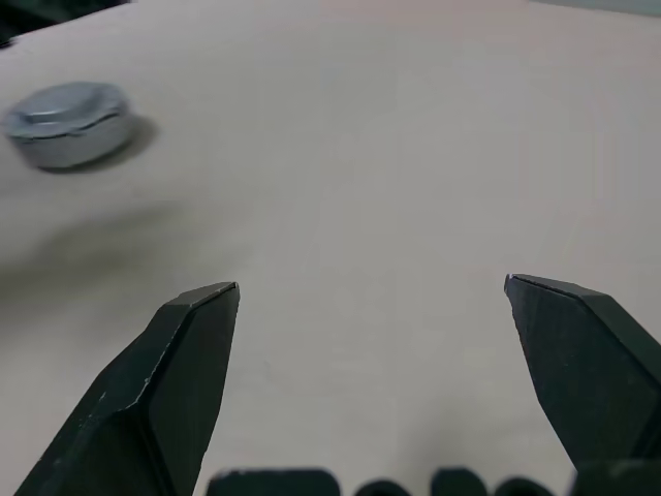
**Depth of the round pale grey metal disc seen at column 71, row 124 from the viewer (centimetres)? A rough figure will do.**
~30 centimetres.

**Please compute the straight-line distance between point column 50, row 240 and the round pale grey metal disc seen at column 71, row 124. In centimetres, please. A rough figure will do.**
~10 centimetres.

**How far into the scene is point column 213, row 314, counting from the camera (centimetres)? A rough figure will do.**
~8 centimetres.

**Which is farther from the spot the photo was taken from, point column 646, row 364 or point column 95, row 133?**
Point column 95, row 133.

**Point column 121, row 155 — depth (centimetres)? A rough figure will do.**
~31 centimetres.

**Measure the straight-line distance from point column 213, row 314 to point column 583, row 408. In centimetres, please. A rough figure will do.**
~7 centimetres.

